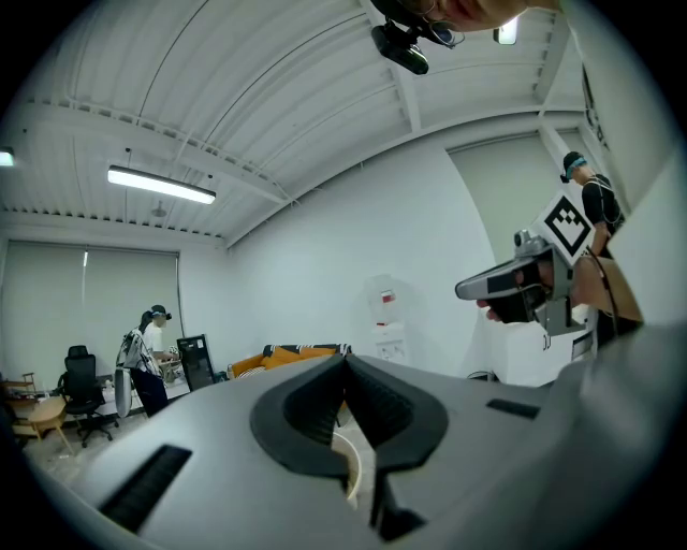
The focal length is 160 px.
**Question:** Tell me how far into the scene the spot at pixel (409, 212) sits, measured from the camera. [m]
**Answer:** 1.63 m

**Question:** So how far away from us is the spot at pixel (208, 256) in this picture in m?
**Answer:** 2.85 m

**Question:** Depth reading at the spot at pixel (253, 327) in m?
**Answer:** 2.86 m

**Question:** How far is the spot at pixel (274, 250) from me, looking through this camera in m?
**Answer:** 2.60 m

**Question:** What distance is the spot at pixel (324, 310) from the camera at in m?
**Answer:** 2.10 m

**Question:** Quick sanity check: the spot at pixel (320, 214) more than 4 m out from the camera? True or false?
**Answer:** false

